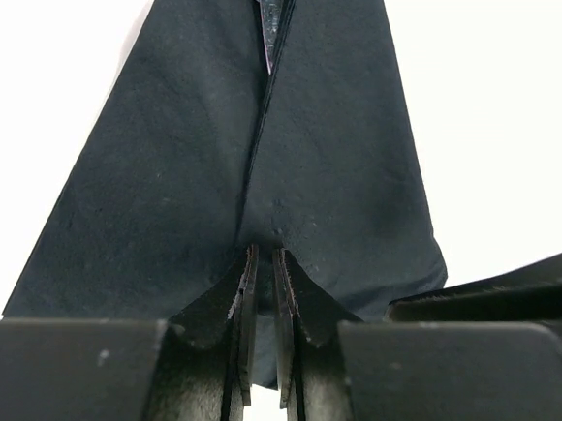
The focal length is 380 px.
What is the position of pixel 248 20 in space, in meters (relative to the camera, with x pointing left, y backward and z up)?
(0.011, -0.131, 0.066)

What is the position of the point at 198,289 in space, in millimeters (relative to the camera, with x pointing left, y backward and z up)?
(32, -144, -30)

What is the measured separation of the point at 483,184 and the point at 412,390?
19.0 centimetres

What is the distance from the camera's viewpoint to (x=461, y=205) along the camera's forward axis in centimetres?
19.1

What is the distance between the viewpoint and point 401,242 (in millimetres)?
176

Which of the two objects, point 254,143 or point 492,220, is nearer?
point 254,143

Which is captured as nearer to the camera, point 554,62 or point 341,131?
point 341,131

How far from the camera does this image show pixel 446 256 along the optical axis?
0.638ft

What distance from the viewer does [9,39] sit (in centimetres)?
10.8

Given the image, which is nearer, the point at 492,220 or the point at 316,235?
the point at 316,235

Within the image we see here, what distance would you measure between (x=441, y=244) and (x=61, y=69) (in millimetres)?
177

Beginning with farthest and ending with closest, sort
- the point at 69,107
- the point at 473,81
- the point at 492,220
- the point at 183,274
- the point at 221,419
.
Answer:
the point at 492,220 > the point at 473,81 > the point at 183,274 > the point at 69,107 > the point at 221,419

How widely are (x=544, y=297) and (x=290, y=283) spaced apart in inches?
2.68

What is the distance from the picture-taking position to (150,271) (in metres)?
0.14

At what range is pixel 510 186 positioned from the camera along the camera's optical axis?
202 millimetres

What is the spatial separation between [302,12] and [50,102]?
0.09 metres

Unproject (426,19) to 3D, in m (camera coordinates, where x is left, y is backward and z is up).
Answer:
(-0.061, -0.161, 0.080)

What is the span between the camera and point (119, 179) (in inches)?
4.99

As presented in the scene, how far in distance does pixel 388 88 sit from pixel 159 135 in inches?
3.59

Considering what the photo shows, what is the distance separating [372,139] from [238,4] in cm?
7.2

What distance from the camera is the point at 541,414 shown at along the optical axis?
3.0 cm

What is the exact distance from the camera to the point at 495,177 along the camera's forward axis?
0.645 feet

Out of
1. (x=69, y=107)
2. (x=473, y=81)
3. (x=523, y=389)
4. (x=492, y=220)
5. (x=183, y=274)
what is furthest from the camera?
(x=492, y=220)
